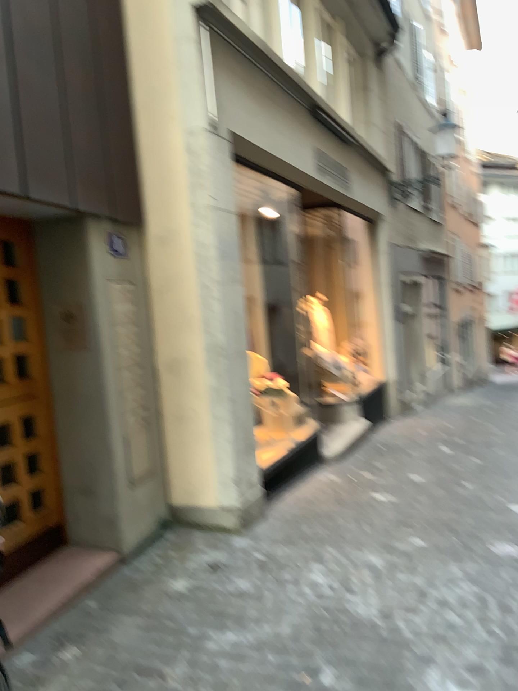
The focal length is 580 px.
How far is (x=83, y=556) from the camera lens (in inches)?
144

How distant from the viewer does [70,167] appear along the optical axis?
10.8 ft

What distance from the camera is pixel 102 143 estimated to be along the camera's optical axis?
3.65m

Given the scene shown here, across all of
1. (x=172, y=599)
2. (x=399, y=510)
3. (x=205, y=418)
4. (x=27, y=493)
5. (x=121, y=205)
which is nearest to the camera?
(x=172, y=599)

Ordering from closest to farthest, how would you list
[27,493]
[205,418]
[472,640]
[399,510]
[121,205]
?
[472,640], [27,493], [121,205], [205,418], [399,510]

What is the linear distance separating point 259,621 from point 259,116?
147 inches

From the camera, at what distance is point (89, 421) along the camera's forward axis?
3688mm

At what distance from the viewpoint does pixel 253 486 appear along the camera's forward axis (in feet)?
14.1

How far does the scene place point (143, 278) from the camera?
4.15m

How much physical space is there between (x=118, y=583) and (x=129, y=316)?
1.69 m

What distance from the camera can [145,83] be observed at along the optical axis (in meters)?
4.07

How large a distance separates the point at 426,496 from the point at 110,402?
2.73 m

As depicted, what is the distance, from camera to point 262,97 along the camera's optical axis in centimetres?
475

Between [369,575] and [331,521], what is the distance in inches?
36.9

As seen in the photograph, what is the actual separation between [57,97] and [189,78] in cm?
108

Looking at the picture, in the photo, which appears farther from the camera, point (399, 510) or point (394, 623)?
point (399, 510)

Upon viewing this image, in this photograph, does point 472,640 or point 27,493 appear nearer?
point 472,640

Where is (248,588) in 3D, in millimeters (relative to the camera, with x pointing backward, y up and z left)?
(-3275, -1387, 67)

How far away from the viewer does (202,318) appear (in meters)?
4.06

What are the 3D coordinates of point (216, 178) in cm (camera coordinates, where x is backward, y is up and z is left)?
(-403, 115, 31)

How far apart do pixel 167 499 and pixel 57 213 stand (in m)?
2.18

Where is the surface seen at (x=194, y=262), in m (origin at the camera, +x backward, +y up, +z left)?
(-4.04, 0.57, 0.46)

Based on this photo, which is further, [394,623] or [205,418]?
[205,418]
